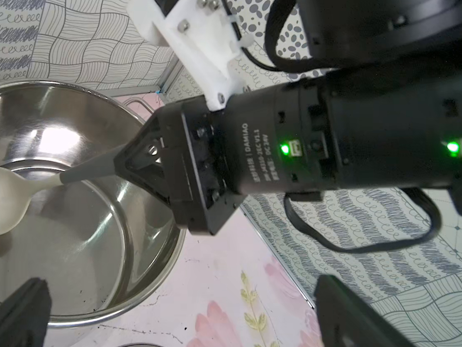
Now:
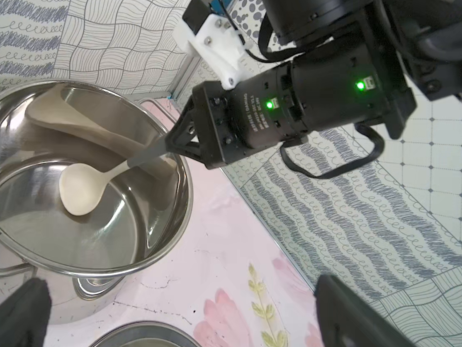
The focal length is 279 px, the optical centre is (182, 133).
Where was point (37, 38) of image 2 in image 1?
[11, 27]
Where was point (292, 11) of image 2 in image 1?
moved
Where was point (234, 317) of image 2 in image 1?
[227, 331]
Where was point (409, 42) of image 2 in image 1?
moved
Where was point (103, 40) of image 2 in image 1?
[87, 31]
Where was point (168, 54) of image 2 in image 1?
[157, 46]
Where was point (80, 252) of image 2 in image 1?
[61, 270]
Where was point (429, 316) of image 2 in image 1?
[419, 322]
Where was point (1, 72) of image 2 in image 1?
out of view
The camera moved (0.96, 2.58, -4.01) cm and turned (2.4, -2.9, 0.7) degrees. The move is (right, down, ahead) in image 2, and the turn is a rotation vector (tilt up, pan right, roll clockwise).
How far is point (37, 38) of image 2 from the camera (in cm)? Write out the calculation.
Same point in image 1: (11, 27)
Lens distortion: small, but non-square pixels can throw off triangulation
Depth by eye ≈ 49.1 cm
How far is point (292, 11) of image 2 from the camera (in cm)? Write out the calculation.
Same point in image 1: it moved, so can't triangulate
Depth by eye ≈ 17.6 cm
